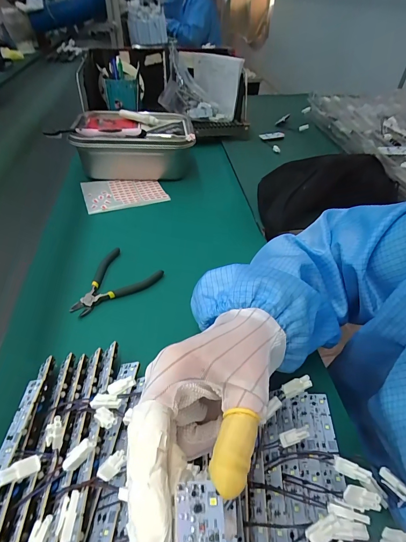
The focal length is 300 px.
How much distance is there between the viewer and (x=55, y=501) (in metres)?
0.23

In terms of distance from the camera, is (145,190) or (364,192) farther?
(145,190)

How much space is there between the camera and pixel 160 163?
604 mm

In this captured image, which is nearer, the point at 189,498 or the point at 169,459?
the point at 189,498

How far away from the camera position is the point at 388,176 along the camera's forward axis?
553mm

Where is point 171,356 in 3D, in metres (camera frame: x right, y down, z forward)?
(-0.018, 0.049, 0.172)

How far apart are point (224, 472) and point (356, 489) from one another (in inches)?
4.95

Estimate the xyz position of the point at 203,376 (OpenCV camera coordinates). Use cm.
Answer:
(0.0, 6.0, 17.2)

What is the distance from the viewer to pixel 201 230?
614 millimetres

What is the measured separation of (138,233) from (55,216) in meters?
0.15

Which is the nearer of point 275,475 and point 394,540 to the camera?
point 394,540

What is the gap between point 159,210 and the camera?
58.4 cm

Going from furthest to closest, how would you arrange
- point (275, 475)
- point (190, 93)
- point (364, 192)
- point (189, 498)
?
point (190, 93) → point (364, 192) → point (275, 475) → point (189, 498)

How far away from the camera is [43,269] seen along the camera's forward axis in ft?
1.55

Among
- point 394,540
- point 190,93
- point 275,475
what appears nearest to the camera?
point 394,540

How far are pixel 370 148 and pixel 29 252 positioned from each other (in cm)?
70.5

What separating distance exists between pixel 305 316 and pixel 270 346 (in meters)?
0.05

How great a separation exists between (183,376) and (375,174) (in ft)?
1.77

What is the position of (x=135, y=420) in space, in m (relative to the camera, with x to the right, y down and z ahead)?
(-0.033, 0.072, 0.145)

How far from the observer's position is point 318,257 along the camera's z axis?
34.4 centimetres

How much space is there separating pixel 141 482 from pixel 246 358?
0.08 m

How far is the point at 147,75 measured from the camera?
0.85m

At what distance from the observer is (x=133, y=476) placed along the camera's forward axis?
126 millimetres
